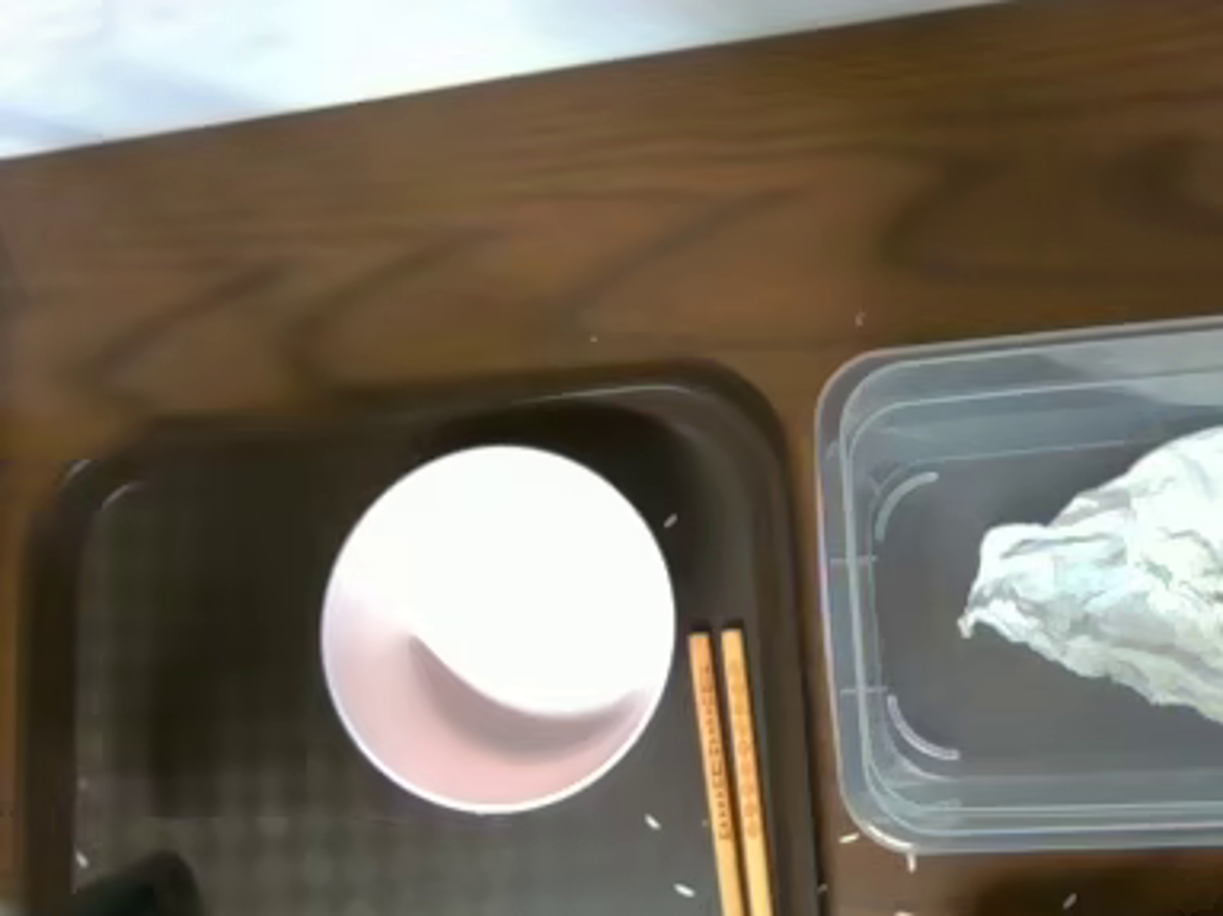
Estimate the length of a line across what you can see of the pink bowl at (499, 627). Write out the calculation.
Real size ≈ 12.0 cm
Edges: (499, 448), (499, 812)
Apparent size = 812 - 448 = 364 px
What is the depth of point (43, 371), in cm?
43.2
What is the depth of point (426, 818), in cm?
38.4
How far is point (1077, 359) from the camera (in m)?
0.31
